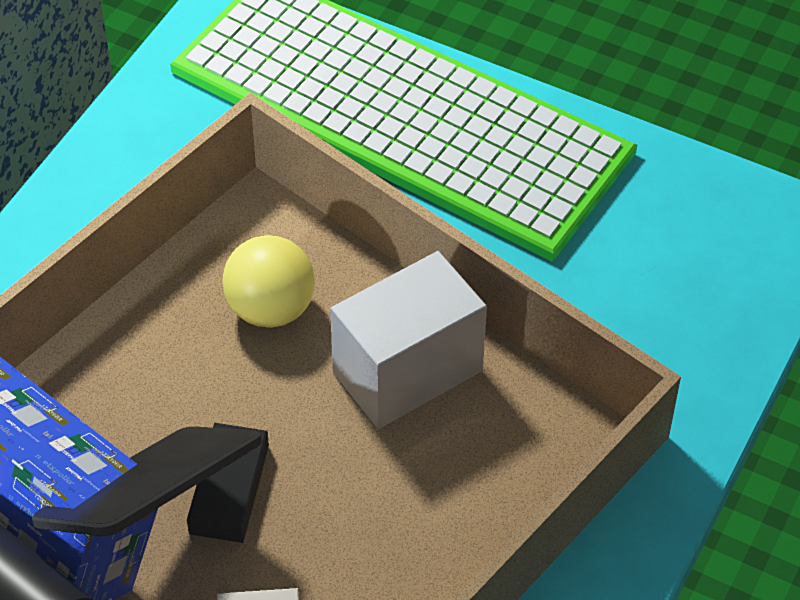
Could you tell me how far apart the keyboard at x=413, y=116 and the ball at x=268, y=281 really are? approx. 0.23 m
Please determine whether the phone at x=152, y=480 is closer to the camera than the keyboard at x=413, y=116. Reply YES or NO. YES
Need to know if the spot at pixel x=578, y=120 is further from the camera than the spot at pixel x=241, y=493. Reply YES or NO. YES
I need to know if the ball at x=268, y=281 is closer than 2 m to the camera. Reply YES or NO. YES
